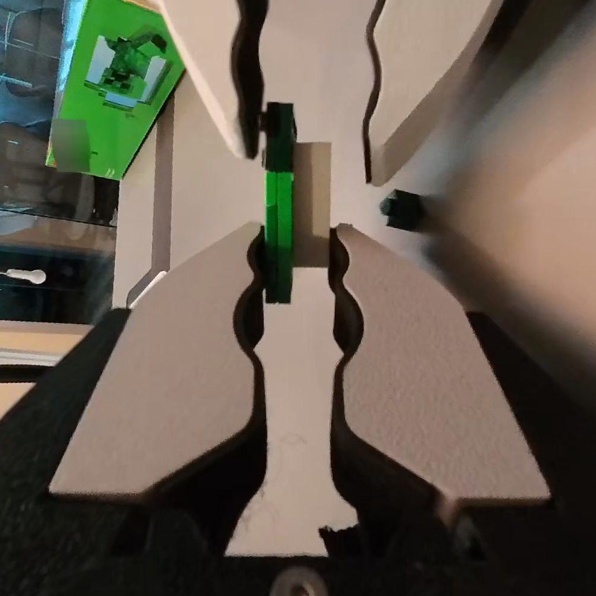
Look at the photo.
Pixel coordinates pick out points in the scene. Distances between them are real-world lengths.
**Question:** How far is point (364, 413) from point (492, 191)?
**Answer:** 73 millimeters.

**Question:** distance from camera to point (322, 18)?
**Answer:** 194 millimeters.

**Question:** How much farther from the viewer is point (192, 215) than point (392, 490)?
**Answer:** 245 millimeters.

**Question:** If I'm looking through this camera, how far away is point (487, 252)?
**Answer:** 119 millimeters.

**Question:** Could you estimate how far point (149, 370) is from the camera?
**Answer:** 82 millimeters.

**Question:** How do point (492, 191) and point (364, 413) compare, which is closer to the camera?
**Answer:** Point (364, 413).

**Question:** Give an estimate of the distance between point (149, 370) and point (322, 18).
**Answer:** 175 millimeters.

**Question:** distance from point (392, 490) to point (487, 252)?
**Answer:** 71 millimeters.

